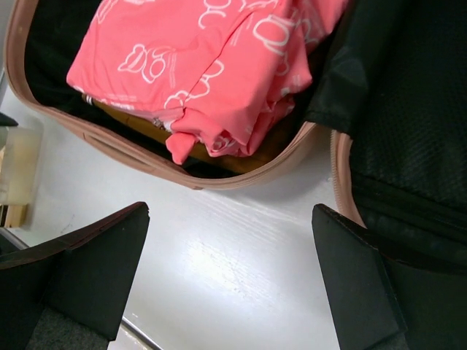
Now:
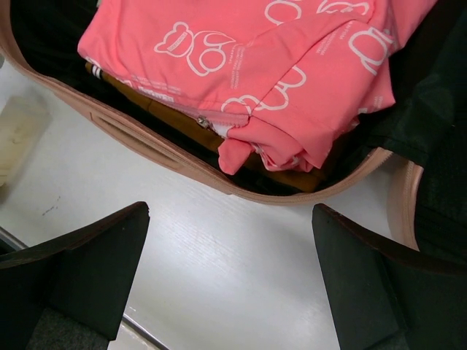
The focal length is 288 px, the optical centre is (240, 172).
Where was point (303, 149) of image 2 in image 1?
[223, 128]
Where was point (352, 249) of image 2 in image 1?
on the gripper
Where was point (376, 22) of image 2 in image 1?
[279, 11]
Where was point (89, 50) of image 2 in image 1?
[75, 80]
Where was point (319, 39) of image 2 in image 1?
[231, 33]
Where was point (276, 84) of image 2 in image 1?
[201, 77]
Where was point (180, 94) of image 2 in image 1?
[137, 101]
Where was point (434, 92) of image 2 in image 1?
[347, 63]
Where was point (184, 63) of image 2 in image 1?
[140, 75]
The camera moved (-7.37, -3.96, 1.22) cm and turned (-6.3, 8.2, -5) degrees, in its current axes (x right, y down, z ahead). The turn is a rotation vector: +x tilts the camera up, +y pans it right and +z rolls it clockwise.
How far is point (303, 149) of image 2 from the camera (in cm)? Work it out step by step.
In image 1: (223, 128)
Lens distortion: small
Corrected for the turn = (223, 128) rotated by (6.3, -8.2, 5) degrees = (186, 91)
Shift in x = 186 - 303 = -117 px
Pixels from centre = 186 - 240 = -54 px
Depth = (focal length * move right - pixels from centre * move ahead) / shift = (288 * (-7.37) - (-54) * 1.22) / (-117) = (-2122.56 - (-65.88)) / (-117) = -2056.68 / (-117) = 17.6 cm
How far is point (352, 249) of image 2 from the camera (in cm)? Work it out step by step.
In image 1: it moves with the camera, so can't triangulate
Estimated depth ≈ 9.6 cm
